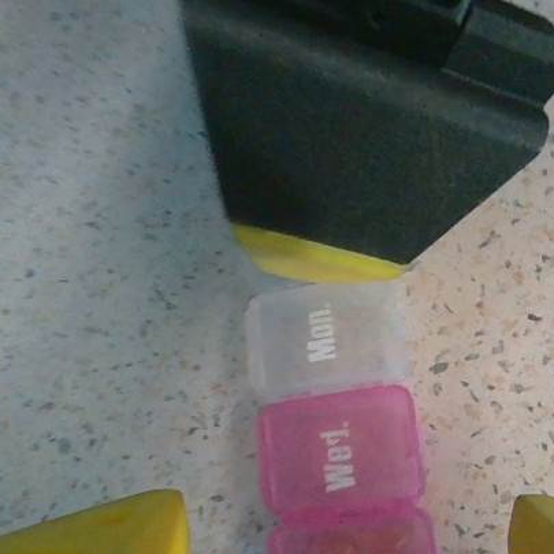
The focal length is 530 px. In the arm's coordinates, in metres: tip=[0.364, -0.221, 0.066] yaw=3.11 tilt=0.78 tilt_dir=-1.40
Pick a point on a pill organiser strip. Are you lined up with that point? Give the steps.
Pill organiser strip: pixel (338, 452)
Where the gripper would land if lowered straight down: (373, 514)
Error right in the picture ≈ -0.008 m
Error up in the picture ≈ 0.014 m
Picture right, in the arm's axes = (cos(yaw), sin(yaw)) = (cos(3.11), sin(3.11)) = (-1.000, 0.032)
Picture up, in the arm's axes = (-sin(yaw), cos(yaw)) = (-0.032, -1.000)
Move = error right · picture right + error up · picture up = -0.008 · (-1.000, 0.032) + 0.014 · (-0.032, -1.000) = (0.008, -0.014) m
New position = tip + move = (0.364, -0.221) + (0.008, -0.014) = (0.372, -0.235) m
Length of the move = √(0.008² + (-0.014)²) = 0.016 m
Lined up (within 0.02 m)? 0.016 < 0.02, so yes
